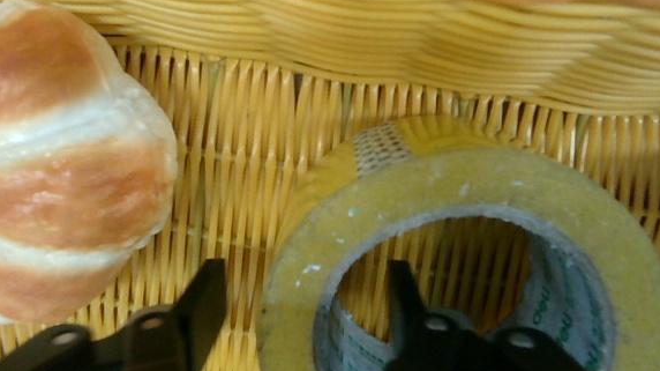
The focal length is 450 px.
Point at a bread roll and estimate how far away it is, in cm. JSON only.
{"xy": [59, 154], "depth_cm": 11.1}
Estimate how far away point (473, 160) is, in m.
0.110
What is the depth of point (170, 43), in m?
0.145
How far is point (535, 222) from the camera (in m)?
0.113
